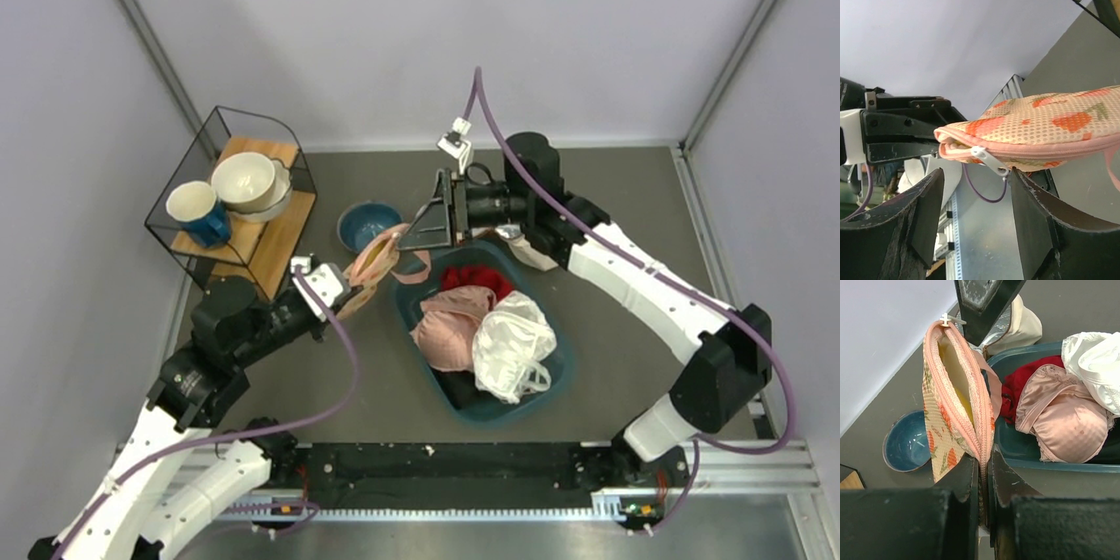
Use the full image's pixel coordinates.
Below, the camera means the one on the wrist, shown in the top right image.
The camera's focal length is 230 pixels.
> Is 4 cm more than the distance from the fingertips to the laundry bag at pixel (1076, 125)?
No.
